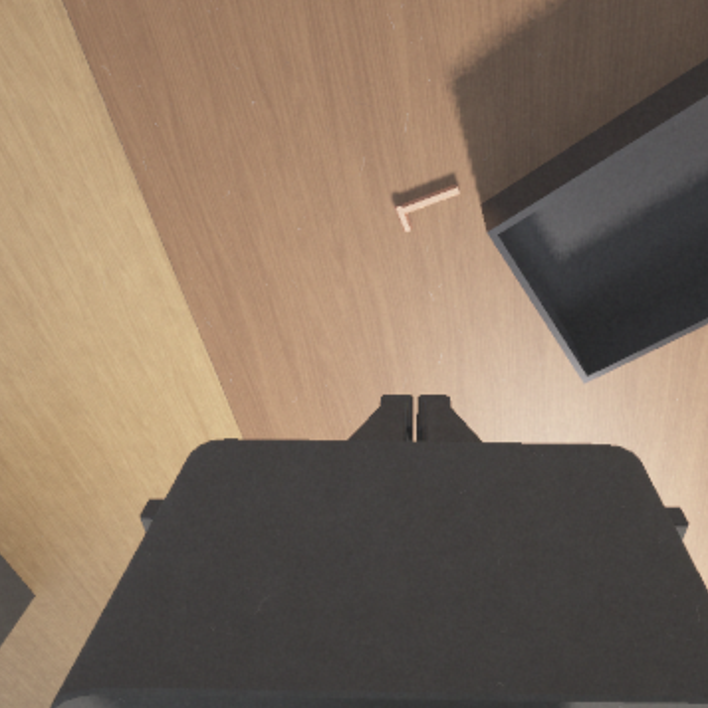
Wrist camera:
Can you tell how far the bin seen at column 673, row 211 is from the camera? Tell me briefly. Roughly 341 mm.
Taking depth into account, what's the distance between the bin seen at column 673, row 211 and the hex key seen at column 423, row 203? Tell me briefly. Somewhere around 169 mm.
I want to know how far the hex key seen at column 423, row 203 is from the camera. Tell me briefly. The camera is 360 mm from the hex key seen at column 423, row 203.
